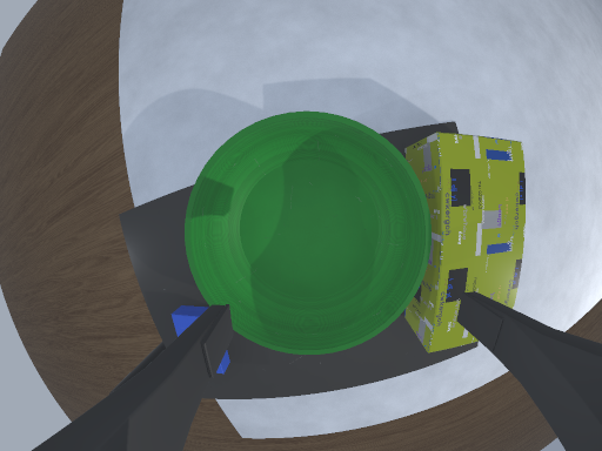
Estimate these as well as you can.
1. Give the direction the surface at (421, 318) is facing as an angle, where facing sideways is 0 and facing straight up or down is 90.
Roughly 0°.
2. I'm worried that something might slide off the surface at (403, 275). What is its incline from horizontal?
Roughly 79°.
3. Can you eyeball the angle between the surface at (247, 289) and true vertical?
Roughly 32°.
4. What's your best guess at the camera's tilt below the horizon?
Roughly 82°.
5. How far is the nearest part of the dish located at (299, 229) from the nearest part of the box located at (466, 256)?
Roughly 5 mm.
